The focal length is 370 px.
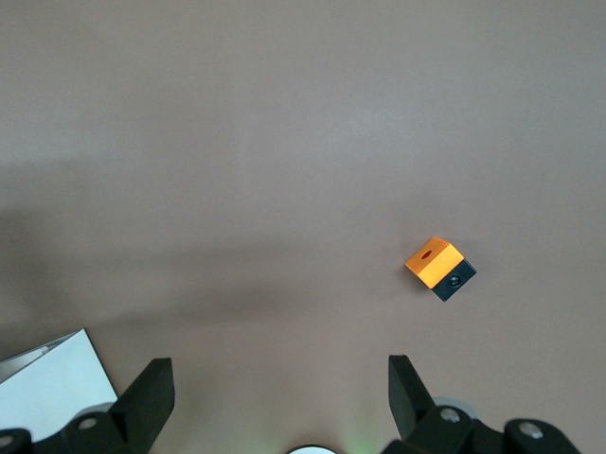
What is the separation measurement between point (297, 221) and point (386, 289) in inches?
7.83

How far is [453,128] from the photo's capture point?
0.609 meters

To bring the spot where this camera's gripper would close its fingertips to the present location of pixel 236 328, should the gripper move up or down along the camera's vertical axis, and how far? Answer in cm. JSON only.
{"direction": "down", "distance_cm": 12.1}

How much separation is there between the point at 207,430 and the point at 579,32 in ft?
3.098

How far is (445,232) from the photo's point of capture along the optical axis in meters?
0.634

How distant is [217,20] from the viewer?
23.03 inches

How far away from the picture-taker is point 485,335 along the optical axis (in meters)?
0.661

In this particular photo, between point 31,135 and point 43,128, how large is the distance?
0.078ft

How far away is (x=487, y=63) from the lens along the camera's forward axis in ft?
1.949

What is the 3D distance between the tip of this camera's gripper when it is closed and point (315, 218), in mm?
475

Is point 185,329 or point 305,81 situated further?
point 185,329

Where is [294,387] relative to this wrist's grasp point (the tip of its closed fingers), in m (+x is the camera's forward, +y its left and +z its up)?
(0.512, 0.008, -0.235)

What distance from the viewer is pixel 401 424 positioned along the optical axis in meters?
0.131

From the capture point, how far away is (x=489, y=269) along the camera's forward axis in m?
0.644

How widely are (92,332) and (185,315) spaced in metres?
0.174

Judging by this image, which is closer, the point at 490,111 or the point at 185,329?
the point at 490,111

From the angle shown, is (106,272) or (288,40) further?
(106,272)

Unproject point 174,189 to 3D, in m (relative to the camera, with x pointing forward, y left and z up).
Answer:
(0.624, 0.223, 0.066)

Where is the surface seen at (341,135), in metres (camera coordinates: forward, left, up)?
(0.611, -0.060, 0.155)

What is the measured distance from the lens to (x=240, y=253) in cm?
64.0

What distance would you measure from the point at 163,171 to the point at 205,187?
77mm

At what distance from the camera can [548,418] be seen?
684mm

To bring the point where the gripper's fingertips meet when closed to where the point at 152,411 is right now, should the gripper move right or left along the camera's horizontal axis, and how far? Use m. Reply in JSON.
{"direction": "left", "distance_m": 0.044}

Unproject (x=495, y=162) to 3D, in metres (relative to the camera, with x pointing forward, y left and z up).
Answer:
(0.617, -0.322, 0.112)

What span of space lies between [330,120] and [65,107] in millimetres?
442
